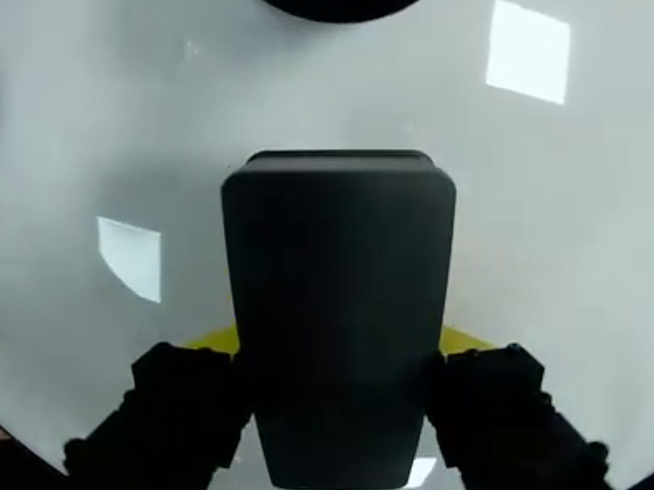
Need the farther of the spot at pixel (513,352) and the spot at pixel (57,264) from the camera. The spot at pixel (57,264), I'd say.
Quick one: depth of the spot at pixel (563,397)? Approximately 145 mm.
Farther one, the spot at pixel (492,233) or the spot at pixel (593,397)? It's the spot at pixel (593,397).
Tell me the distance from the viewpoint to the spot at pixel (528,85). About 101 mm.
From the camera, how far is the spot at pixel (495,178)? Around 113 mm.
